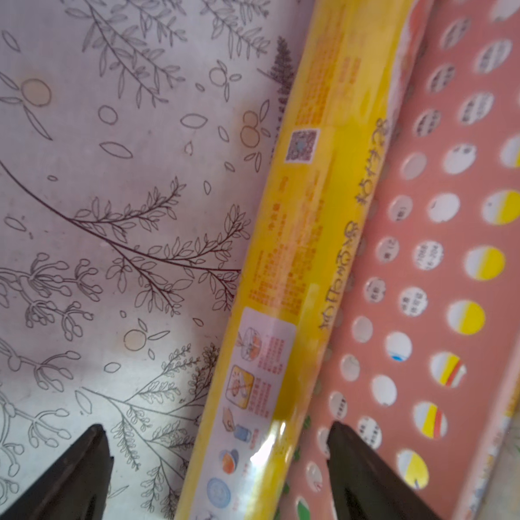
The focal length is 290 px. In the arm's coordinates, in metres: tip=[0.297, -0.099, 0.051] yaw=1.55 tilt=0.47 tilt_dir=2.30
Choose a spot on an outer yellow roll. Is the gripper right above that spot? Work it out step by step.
Outer yellow roll: pixel (355, 67)
Where the gripper would land: (212, 408)
Gap right in the picture ≈ 0.043 m
Gap up in the picture ≈ 0.108 m
Picture right, in the arm's axes = (cos(yaw), sin(yaw)) = (cos(1.55), sin(1.55)) = (0.021, 1.000)
Picture up, in the arm's axes = (-sin(yaw), cos(yaw)) = (-1.000, 0.021)
Move = gap right × picture right + gap up × picture up = 0.043 × (0.021, 1.000) + 0.108 × (-1.000, 0.021) = (-0.107, 0.045) m
Goal = tip + move = (0.297, -0.099) + (-0.107, 0.045) = (0.190, -0.054) m
Distance to move = √((-0.107)² + 0.045²) = 0.116 m
Lined up (within 0.02 m)? 0.116 ≥ 0.02, so no
